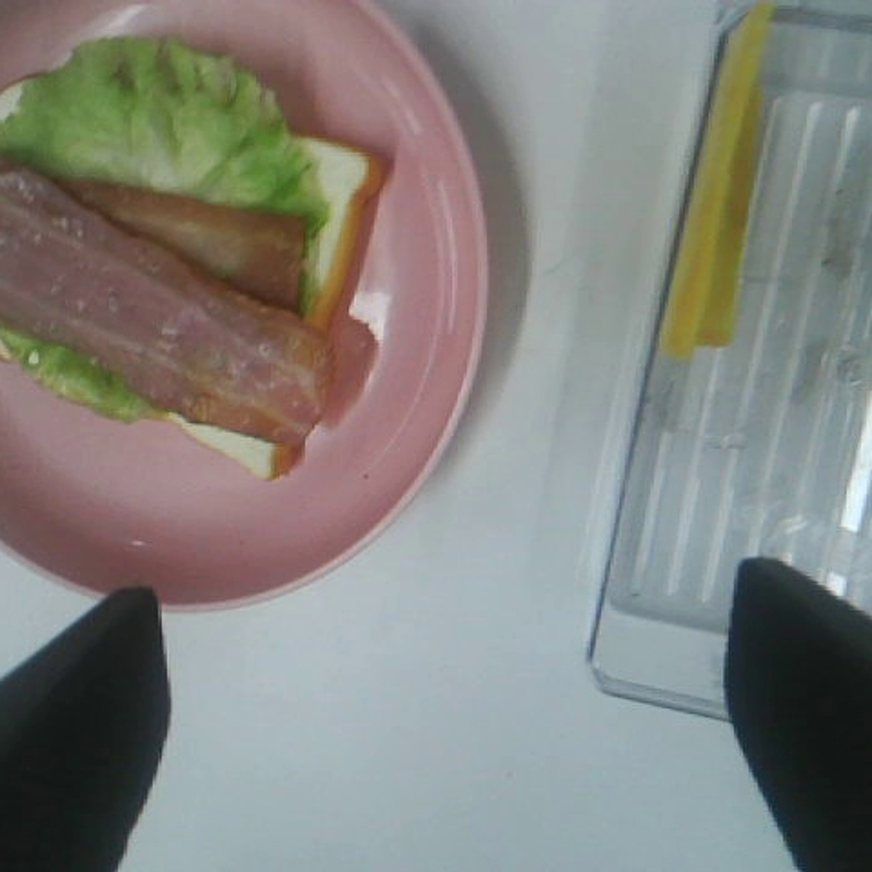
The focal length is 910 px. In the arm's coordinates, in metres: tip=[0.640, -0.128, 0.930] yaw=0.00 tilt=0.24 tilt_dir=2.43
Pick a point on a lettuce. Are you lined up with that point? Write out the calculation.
Lettuce: at (140, 109)
Going straight down, the gripper lands at: (517, 382)
Offset right in the image ≈ -0.118 m
Offset up in the image ≈ 0.084 m
Image right, in the arm's axes = (cos(yaw), sin(yaw)) = (cos(0.00), sin(0.00)) = (1.000, 0.000)
Image up, in the arm's axes = (-sin(yaw), cos(yaw)) = (0.000, 1.000)
Move = offset right × image right + offset up × image up = -0.118 × (1.000, 0.000) + 0.084 × (0.000, 1.000) = (-0.118, 0.084) m
New position = tip + move = (0.640, -0.128) + (-0.118, 0.084) = (0.522, -0.044) m
Distance to move = √((-0.118)² + 0.084²) = 0.145 m
Lined up (within 0.02 m)? 0.145 ≥ 0.02, so no
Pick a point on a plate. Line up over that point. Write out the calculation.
Plate: at (108, 504)
Going straight down, the gripper lands at: (517, 382)
Offset right in the image ≈ -0.141 m
Offset up in the image ≈ -0.047 m
Image right, in the arm's axes = (cos(yaw), sin(yaw)) = (cos(0.00), sin(0.00)) = (1.000, 0.000)
Image up, in the arm's axes = (-sin(yaw), cos(yaw)) = (0.000, 1.000)
Move = offset right × image right + offset up × image up = -0.141 × (1.000, 0.000) + (-0.047) × (0.000, 1.000) = (-0.141, -0.047) m
New position = tip + move = (0.640, -0.128) + (-0.141, -0.047) = (0.499, -0.175) m
Distance to move = √((-0.141)² + (-0.047)²) = 0.149 m
Already lined up (within 0.02 m)? 0.149 ≥ 0.02, so no
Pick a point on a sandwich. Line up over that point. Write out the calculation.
Sandwich: at (135, 235)
Going straight down, the gripper lands at: (517, 382)
Offset right in the image ≈ -0.118 m
Offset up in the image ≈ 0.046 m
Image right, in the arm's axes = (cos(yaw), sin(yaw)) = (cos(0.00), sin(0.00)) = (1.000, 0.000)
Image up, in the arm's axes = (-sin(yaw), cos(yaw)) = (0.000, 1.000)
Move = offset right × image right + offset up × image up = -0.118 × (1.000, 0.000) + 0.046 × (0.000, 1.000) = (-0.118, 0.046) m
New position = tip + move = (0.640, -0.128) + (-0.118, 0.046) = (0.522, -0.082) m
Distance to move = √((-0.118)² + 0.046²) = 0.127 m
Already lined up (within 0.02 m)? 0.127 ≥ 0.02, so no
